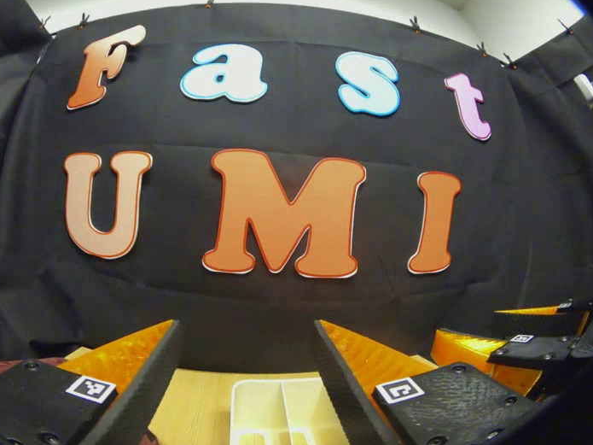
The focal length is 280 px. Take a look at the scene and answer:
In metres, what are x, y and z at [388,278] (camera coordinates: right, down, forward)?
(0.256, 0.175, 0.705)

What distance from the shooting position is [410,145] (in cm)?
69.9

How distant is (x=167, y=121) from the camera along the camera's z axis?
58.1 centimetres

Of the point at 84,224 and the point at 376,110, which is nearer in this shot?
the point at 84,224

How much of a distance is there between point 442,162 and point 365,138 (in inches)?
10.39

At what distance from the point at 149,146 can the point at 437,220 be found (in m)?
0.799

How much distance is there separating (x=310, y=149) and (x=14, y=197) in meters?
0.897

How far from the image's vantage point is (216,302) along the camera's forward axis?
2.099ft

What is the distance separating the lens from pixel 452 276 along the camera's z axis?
750 mm

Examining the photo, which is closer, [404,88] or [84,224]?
[84,224]

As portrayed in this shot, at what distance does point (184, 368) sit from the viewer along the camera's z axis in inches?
26.29

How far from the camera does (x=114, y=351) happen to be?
0.081 m

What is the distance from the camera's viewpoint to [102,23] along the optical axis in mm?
528

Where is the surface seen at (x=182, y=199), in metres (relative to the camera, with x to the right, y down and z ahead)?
(-0.267, -0.060, 0.597)

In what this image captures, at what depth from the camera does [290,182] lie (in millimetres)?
633

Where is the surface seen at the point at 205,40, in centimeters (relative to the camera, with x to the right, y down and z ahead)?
(-24.2, -60.9, 60.2)

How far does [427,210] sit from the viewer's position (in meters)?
0.694

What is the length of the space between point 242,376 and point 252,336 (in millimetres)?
178

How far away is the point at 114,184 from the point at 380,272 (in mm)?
741

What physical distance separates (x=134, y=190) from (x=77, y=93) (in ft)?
1.438
